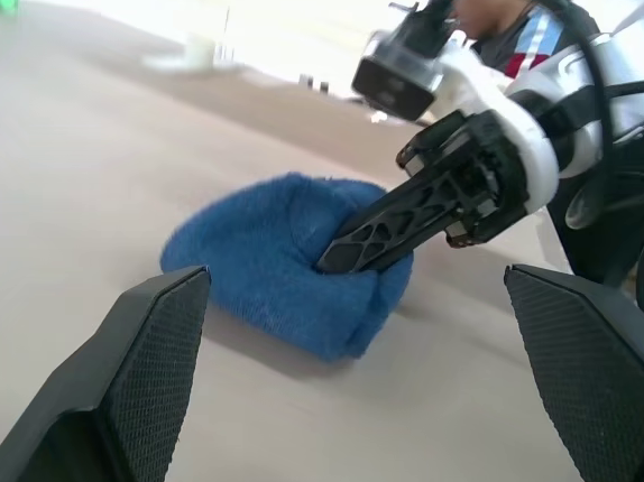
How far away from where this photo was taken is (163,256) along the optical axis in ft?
0.616

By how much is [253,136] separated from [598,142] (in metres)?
0.263

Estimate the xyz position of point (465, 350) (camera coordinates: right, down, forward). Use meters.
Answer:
(0.064, 0.049, 0.197)

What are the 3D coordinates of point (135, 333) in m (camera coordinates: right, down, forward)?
(-0.029, 0.015, 0.068)

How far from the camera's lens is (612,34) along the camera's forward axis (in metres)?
0.236

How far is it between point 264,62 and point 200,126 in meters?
0.265

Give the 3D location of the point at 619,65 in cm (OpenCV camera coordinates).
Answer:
(15.1, -8.9, 22.2)

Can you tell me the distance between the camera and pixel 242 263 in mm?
182

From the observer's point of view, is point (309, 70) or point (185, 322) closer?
point (185, 322)

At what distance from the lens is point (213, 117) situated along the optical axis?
1.328 feet

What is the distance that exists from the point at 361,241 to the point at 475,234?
0.191 ft

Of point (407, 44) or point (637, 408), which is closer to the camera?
point (637, 408)

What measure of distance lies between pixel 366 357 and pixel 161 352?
11.6cm

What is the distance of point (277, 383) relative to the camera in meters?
0.156

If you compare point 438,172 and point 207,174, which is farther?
point 207,174

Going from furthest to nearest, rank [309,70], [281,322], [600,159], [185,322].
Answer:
[309,70] → [600,159] → [281,322] → [185,322]

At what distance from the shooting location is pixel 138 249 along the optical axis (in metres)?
0.200

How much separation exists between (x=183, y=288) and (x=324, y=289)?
99 mm

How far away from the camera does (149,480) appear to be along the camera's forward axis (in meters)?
0.068

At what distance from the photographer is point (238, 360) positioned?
0.159 meters

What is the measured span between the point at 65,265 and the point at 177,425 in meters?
0.132

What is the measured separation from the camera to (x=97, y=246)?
19.7 centimetres

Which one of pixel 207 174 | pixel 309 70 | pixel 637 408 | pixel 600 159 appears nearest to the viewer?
pixel 637 408
